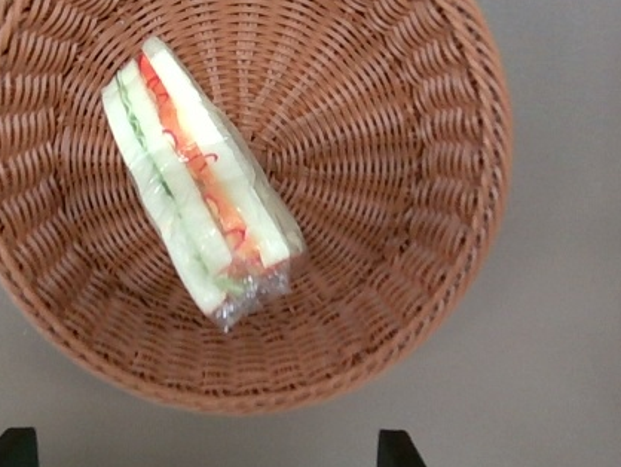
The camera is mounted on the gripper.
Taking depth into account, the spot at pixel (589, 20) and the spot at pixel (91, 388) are 39 centimeters apart.
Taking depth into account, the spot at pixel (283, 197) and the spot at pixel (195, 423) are 18 centimeters apart.
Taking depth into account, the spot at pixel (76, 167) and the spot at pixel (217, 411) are 17 centimeters apart.
